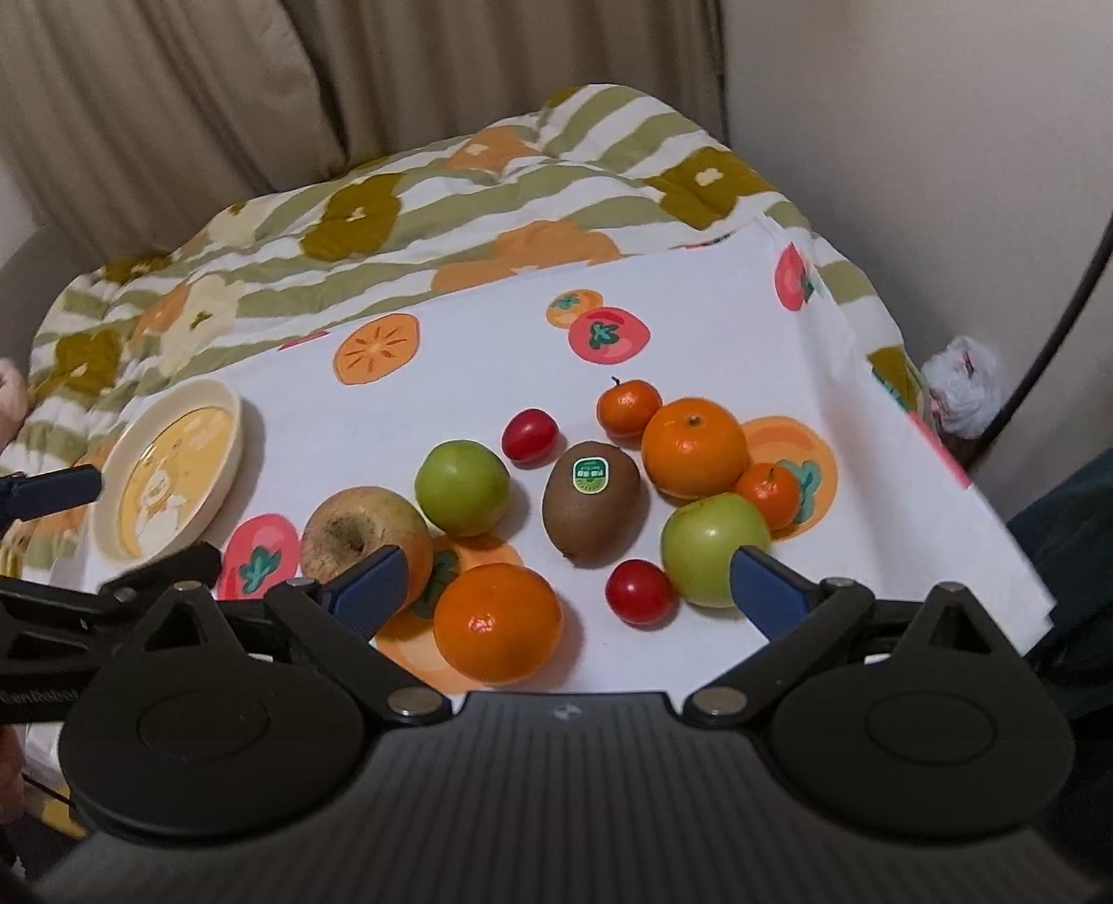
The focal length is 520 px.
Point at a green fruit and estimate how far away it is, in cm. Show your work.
Location: (461, 487)
Edges: (425, 459), (503, 517)
Apparent size = √((503 − 425)² + (517 − 459)²) = 97 px
True size ≈ 5.3 cm
Distance = focal length × true size ÷ apparent size = 520 × 5.3 ÷ 97 = 28.4 cm
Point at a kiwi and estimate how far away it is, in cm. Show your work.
Location: (592, 508)
Edges: (562, 554), (621, 451)
Apparent size = √((621 − 562)² + (554 − 451)²) = 119 px
True size ≈ 6.2 cm
Distance = focal length × true size ÷ apparent size = 520 × 6.2 ÷ 119 = 27.1 cm
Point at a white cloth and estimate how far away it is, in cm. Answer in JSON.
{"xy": [696, 279], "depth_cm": 40.6}
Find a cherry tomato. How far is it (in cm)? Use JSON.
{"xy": [638, 592], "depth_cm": 23.6}
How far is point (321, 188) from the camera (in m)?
1.03
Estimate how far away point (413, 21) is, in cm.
95.3
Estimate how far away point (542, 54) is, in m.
1.10
